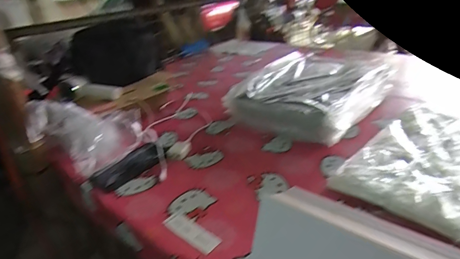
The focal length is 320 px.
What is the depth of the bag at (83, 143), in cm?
69.6
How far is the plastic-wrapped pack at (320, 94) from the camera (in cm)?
85.2
